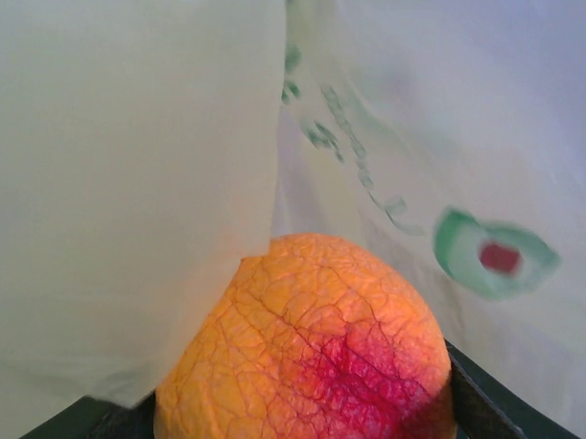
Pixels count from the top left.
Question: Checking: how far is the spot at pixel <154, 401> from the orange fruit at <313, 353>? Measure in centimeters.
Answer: 2.8 cm

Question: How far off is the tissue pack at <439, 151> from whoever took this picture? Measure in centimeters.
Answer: not in this picture

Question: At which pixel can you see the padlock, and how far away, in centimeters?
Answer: no padlock in view

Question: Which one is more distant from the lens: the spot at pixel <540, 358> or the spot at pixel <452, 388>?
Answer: the spot at pixel <540, 358>

